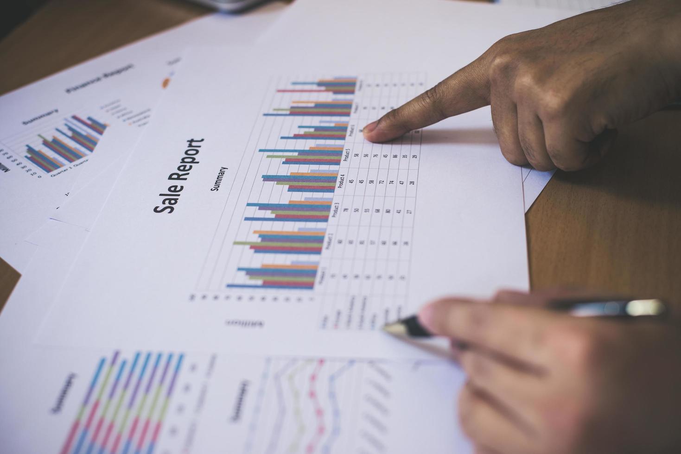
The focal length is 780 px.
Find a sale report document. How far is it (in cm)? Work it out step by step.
Pixel: (288, 218)
Endpoints: (84, 249), (519, 184)
Size in the image = √((519 - 84)² + (249 - 184)²) = 440 px
Real size ≈ 28.0 cm
Depth = focal length · real size / size in the image = 780 · 28.0 / 440 = 49.6 cm
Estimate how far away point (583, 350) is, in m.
0.365
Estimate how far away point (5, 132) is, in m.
0.610
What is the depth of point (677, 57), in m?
0.458
